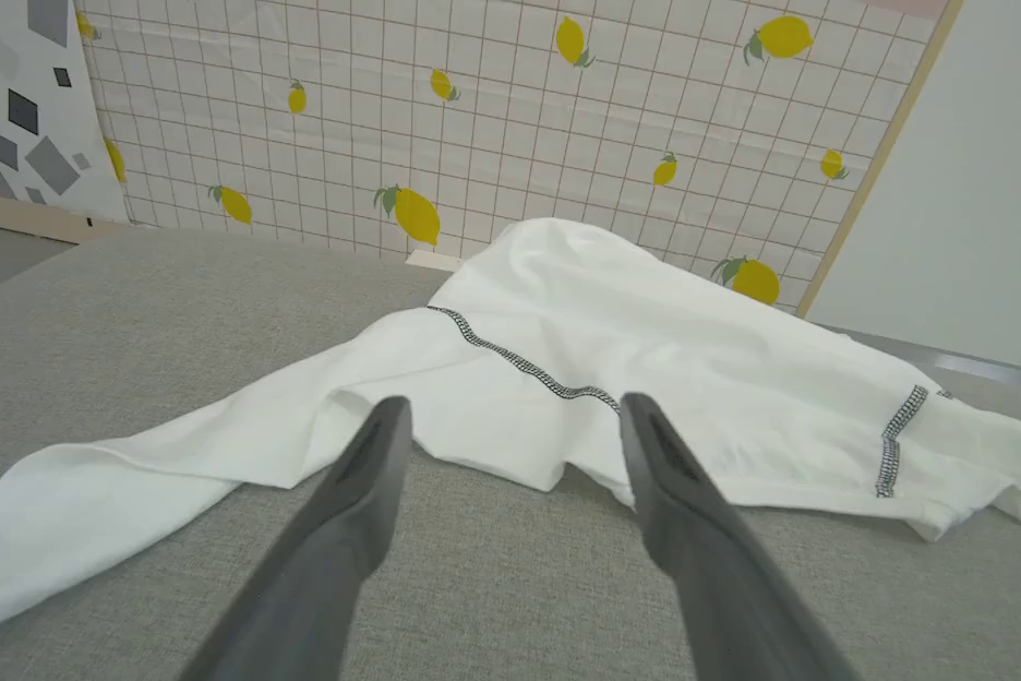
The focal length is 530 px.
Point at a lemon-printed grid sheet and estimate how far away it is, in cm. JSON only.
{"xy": [370, 127], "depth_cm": 85.8}
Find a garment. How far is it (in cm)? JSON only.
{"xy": [564, 323], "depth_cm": 36.7}
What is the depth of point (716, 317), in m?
0.355
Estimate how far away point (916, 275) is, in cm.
100.4
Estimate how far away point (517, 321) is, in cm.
36.5
